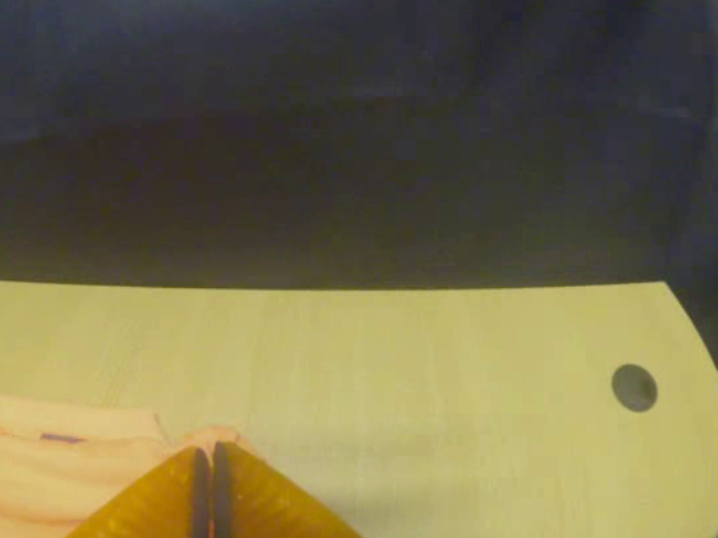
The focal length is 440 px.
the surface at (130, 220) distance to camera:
34.1 cm
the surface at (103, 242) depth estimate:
35.3 cm
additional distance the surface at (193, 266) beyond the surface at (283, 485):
27.2 cm
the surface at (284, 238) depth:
37.0 cm
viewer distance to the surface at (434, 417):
28.9 cm
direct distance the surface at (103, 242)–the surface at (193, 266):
9.5 cm
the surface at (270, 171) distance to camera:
32.7 cm
